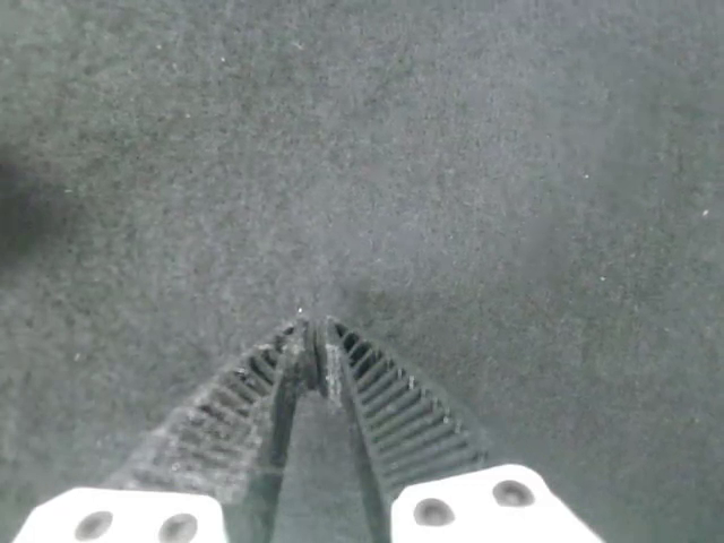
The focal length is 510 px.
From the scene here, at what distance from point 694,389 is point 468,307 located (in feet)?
0.22

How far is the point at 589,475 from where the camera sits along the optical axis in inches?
5.57

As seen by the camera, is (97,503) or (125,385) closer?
(97,503)

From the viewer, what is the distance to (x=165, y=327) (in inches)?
5.40

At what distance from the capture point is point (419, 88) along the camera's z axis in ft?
0.46

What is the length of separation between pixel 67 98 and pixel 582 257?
0.14 meters

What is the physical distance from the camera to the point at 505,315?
0.463ft

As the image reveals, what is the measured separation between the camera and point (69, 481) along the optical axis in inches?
5.31

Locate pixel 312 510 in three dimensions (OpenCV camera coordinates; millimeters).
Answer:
(-11, 66, 138)

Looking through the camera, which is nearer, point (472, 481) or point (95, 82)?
point (472, 481)

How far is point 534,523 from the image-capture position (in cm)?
7.4

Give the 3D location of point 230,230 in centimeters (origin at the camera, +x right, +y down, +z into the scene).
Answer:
(-3.4, -0.9, 13.8)

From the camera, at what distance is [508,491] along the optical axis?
7.9 centimetres

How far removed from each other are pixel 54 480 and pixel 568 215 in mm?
155

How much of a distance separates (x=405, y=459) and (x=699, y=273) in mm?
110

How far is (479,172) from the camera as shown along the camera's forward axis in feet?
0.46

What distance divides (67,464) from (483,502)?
0.11 meters

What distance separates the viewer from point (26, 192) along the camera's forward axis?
13.6 centimetres

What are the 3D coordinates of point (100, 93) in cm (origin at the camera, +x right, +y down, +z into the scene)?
(-6.8, -4.5, 13.7)

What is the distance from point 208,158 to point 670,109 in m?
0.13
